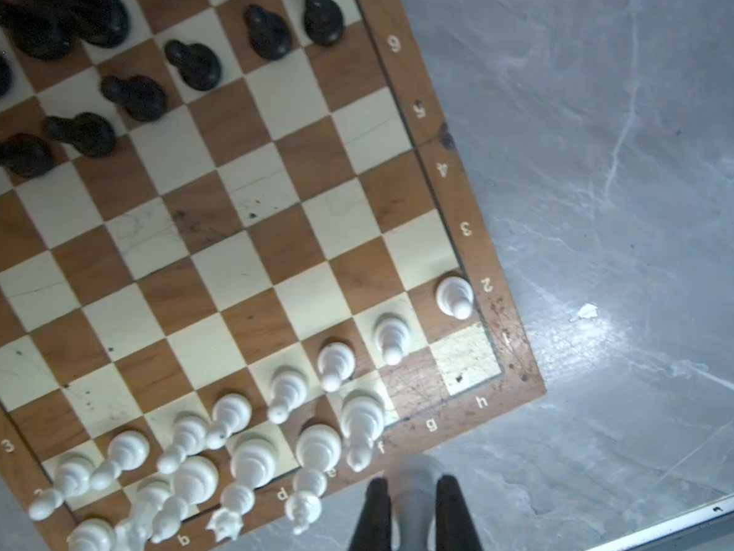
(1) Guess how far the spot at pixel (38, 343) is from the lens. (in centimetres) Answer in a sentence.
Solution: Relative to the camera, the spot at pixel (38, 343) sits at a depth of 19.7 cm.
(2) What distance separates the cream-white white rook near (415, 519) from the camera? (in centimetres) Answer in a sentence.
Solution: Relative to the camera, the cream-white white rook near (415, 519) sits at a depth of 8.5 cm.
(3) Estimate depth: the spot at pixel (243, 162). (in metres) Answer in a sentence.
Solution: Relative to the camera, the spot at pixel (243, 162) sits at a depth of 0.176 m.
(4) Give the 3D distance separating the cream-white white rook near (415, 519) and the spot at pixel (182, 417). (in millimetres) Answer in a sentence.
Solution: A string stretched from the cream-white white rook near (415, 519) to the spot at pixel (182, 417) would measure 146 mm.
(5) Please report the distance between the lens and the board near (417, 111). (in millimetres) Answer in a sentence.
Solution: Looking through the camera, the board near (417, 111) is about 167 mm away.
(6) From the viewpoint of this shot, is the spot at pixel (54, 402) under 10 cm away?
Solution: nope
